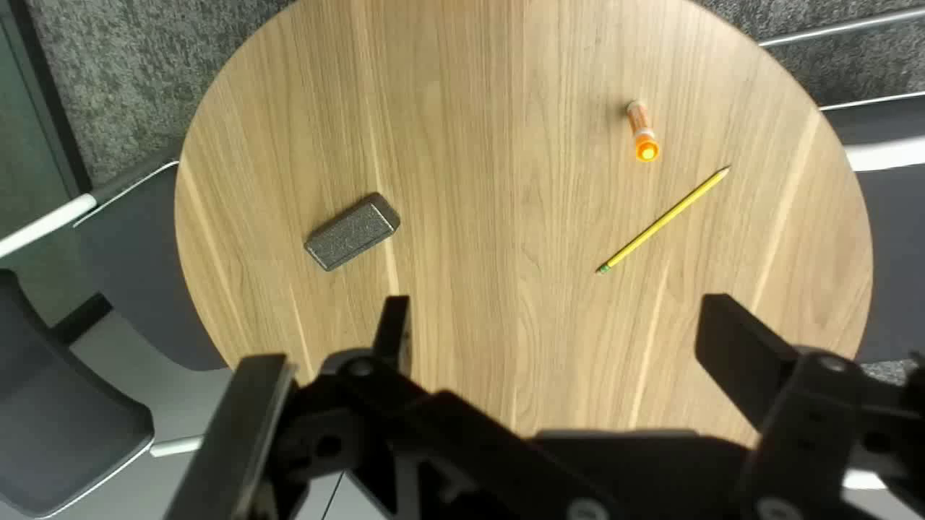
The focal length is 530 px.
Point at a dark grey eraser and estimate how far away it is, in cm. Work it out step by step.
Location: (353, 233)
Edges: (339, 213), (364, 251)
Apparent span = √((364 − 339)² + (251 − 213)²) = 45 px
Physical span ≈ 5.8 cm
Depth = focal length × physical span / apparent span = 530 × 5.8 / 45 = 68.3 cm
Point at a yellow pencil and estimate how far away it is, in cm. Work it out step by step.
Location: (665, 217)
Edges: (597, 273), (729, 167)
Apparent span = √((729 − 597)² + (273 − 167)²) = 169 px
Physical span ≈ 18.5 cm
Depth = focal length × physical span / apparent span = 530 × 18.5 / 169 = 58.0 cm
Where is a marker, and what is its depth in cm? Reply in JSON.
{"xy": [640, 131], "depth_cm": 49.8}
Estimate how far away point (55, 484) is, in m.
1.20
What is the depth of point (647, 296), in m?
0.66
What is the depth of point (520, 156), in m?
0.59
